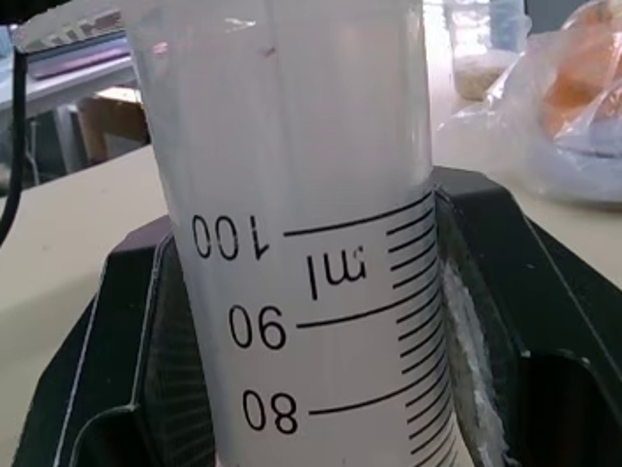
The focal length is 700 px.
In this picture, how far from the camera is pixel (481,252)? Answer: about 7.2 cm
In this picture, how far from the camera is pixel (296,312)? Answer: about 7.4 cm
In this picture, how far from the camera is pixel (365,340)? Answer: about 7.7 cm
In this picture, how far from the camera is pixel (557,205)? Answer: about 36.8 cm
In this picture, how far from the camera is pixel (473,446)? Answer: about 8.0 cm
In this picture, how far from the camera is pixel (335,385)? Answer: about 7.8 cm
